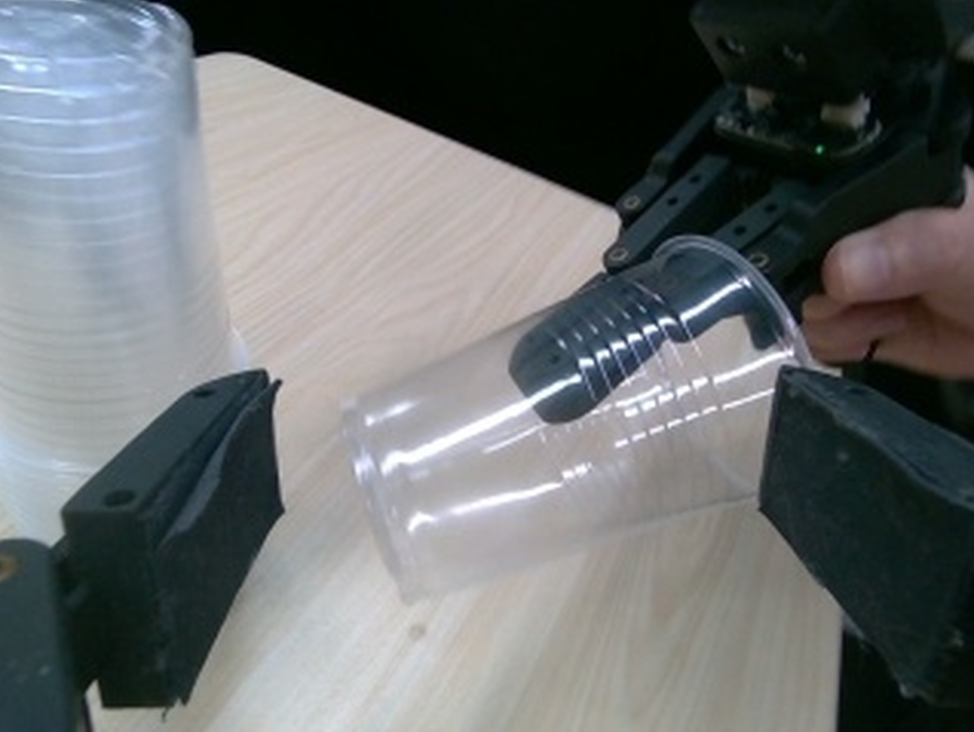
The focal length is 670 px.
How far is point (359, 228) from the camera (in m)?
0.443
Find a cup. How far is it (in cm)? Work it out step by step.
Position in the image: (577, 433)
Opposite edges: (528, 319), (632, 527)
Apparent size = sqrt((632 - 528)^2 + (527 - 319)^2) = 233 px
Physical size ≈ 5.5 cm
Depth = focal length * physical size / apparent size = 670 * 5.5 / 233 = 15.8 cm
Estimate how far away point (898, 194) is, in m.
0.175
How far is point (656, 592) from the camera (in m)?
0.280
